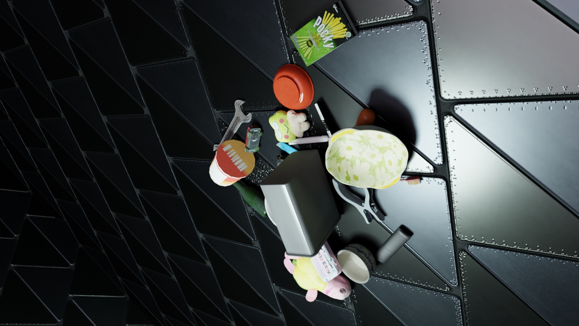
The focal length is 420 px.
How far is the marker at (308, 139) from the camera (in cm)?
111.9
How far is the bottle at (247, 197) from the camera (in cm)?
135.8
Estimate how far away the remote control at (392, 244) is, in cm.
112.2
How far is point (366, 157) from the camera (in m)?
0.94
